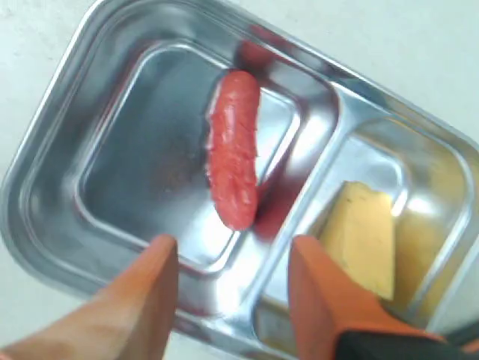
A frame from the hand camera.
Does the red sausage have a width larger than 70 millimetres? no
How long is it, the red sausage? 91 millimetres
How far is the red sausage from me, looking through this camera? 205 millimetres
